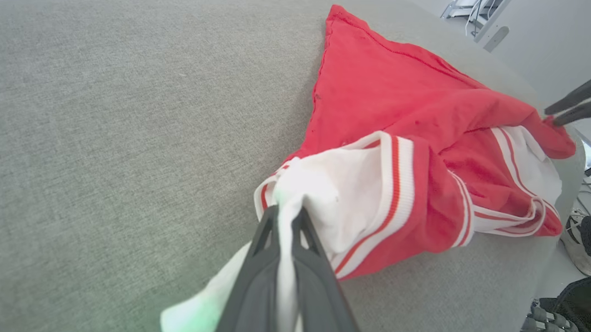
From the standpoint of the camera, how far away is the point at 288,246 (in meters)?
0.075

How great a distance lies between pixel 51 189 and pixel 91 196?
2.0cm

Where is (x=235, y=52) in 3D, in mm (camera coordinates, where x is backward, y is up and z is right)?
(-252, 104, -55)

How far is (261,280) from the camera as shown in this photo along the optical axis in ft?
0.217

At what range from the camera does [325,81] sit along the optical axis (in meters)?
0.254

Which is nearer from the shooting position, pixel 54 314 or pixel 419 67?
pixel 54 314

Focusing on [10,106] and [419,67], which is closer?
[10,106]

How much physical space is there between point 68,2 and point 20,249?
0.761 ft

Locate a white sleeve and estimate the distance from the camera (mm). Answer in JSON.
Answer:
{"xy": [346, 193], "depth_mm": 102}

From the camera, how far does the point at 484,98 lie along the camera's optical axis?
0.276 m

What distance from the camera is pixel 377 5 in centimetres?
44.1

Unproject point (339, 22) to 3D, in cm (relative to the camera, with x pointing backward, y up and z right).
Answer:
(-33.9, 17.7, 5.3)

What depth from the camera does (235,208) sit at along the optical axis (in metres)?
0.164

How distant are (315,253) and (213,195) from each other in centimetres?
10.0

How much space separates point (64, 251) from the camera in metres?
0.125

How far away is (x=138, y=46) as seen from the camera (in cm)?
22.3

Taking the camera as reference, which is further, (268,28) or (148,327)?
(268,28)
